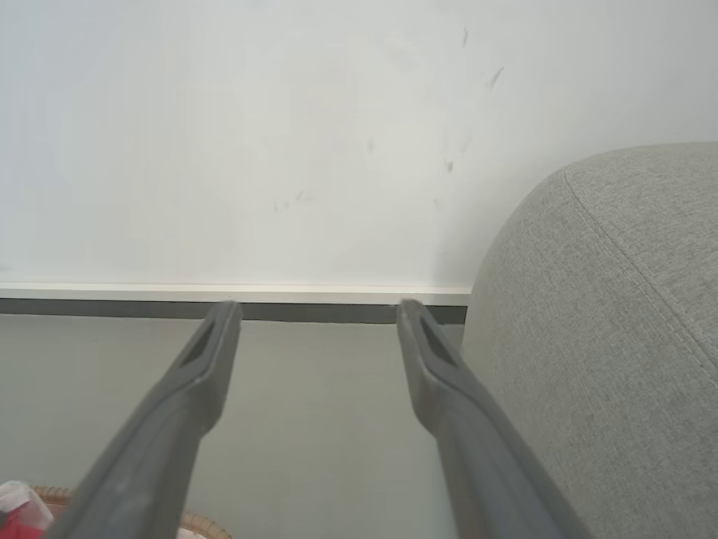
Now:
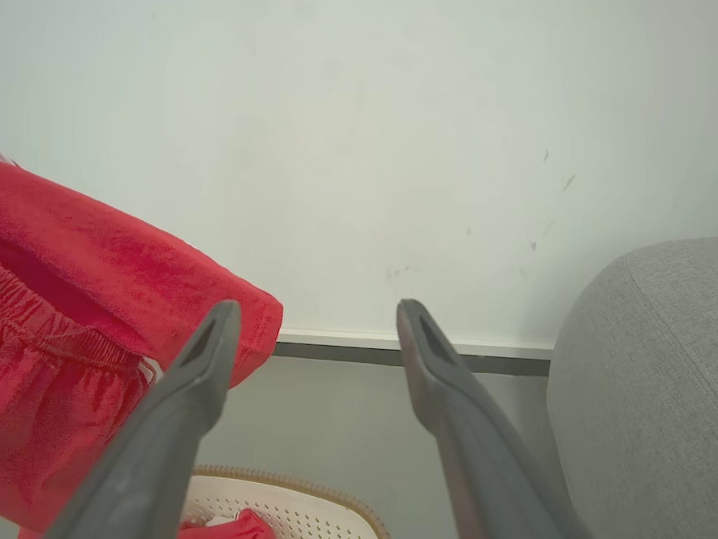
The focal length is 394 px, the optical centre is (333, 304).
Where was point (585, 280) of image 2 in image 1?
[508, 210]
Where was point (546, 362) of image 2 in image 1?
[462, 309]
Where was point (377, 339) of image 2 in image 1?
[271, 292]
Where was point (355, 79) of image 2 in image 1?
out of view
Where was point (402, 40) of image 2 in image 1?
out of view
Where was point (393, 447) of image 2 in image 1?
[287, 422]
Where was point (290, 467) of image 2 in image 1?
hidden
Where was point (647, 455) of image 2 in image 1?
[602, 455]
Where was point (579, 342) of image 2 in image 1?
[503, 287]
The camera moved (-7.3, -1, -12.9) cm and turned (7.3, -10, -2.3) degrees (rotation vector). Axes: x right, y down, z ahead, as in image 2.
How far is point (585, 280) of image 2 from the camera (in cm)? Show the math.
In image 1: (508, 210)
Lens distortion: small
Corrected for the turn = (508, 210) rotated by (-7.3, 10, 2.3) degrees = (596, 264)
Disparity in y = 264 - 280 = -16 px
Pixels from centre = 264 - 304 = -40 px
Depth = (focal length × move down - pixels from centre × move ahead) / disparity = (394 × (-1) - (-40) × (-12.9)) / (-16) = (-394 - 516) / (-16) = -910 / (-16) = 56.9 cm
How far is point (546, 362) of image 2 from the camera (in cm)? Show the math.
In image 1: (462, 309)
Lens distortion: small
Corrected for the turn = (462, 309) rotated by (-7.3, 10, 2.3) degrees = (544, 369)
Disparity in y = 369 - 362 = 7 px, too small to triangulate
Depth ≈ 64.4 cm
